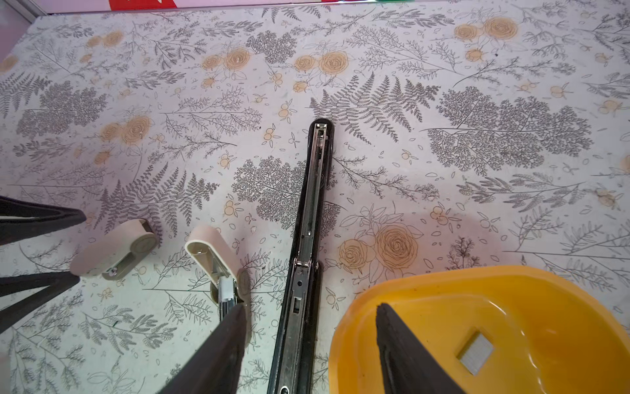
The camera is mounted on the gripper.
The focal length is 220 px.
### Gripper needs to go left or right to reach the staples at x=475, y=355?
Right, judging by the image.

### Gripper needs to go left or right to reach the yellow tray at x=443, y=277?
Right, judging by the image.

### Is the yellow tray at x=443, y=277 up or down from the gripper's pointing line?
It's down.

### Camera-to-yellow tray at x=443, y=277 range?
Around 13.9 cm.

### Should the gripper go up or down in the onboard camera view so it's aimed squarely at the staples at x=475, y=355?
In the picture, down.

